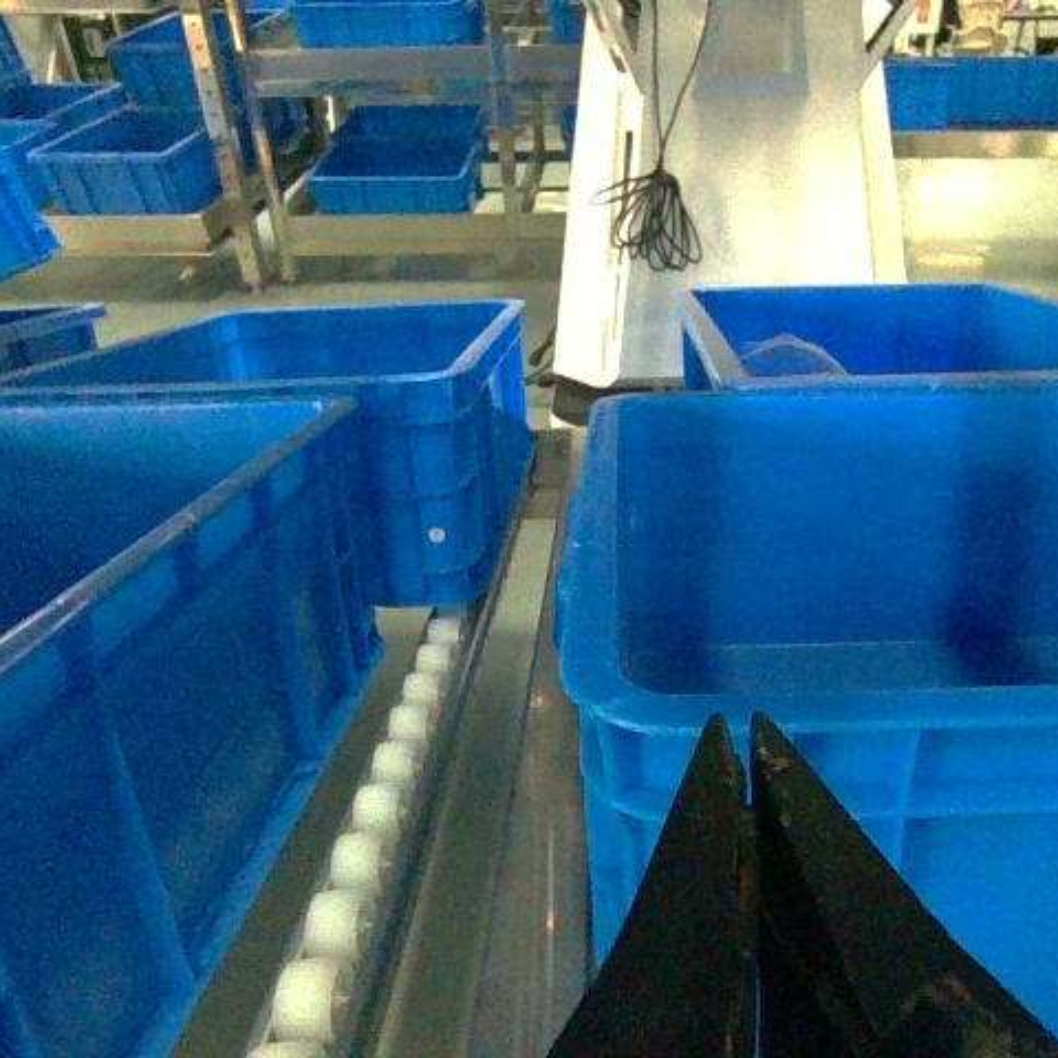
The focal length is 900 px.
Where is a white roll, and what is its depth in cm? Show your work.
Pixel: (340, 915)
Edge pixels: (333, 957), (345, 888)
Span in pixels = √((345 - 333)² + (957 - 888)²) = 70 px
True span ≈ 2.8 cm
Depth = focal length · true span / span in pixels = 900 · 2.8 / 70 = 36.0 cm
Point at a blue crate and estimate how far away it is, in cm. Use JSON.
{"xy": [144, 560], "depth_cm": 29.7}
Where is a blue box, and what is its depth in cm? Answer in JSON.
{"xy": [1032, 616], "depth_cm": 55.0}
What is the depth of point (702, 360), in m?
0.61
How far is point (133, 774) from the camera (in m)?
0.30
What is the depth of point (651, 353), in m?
1.24
